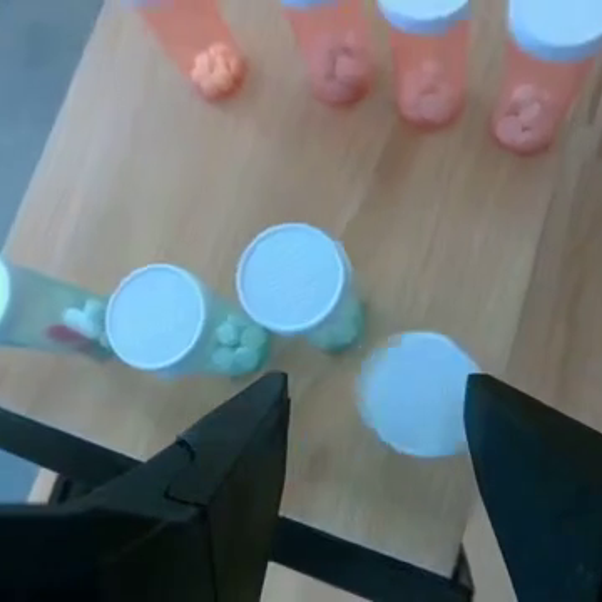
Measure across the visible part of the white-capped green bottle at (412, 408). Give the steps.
Real size ≈ 2.7 cm
Endpoints: (406, 454), (424, 331)
Size in the image = √((424 − 406)² + (454 − 331)²) = 124 px
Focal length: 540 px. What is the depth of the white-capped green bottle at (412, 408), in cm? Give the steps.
Depth = focal length × real size ÷ size in the image = 540 × 2.7 ÷ 124 = 11.8 cm
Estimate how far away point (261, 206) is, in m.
0.200
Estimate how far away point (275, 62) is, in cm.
21.0
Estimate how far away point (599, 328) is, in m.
0.311
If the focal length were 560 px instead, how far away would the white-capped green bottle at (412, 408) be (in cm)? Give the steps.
Depth = focal length × real size ÷ size in the image = 560 × 2.7 ÷ 124 = 12.2 cm
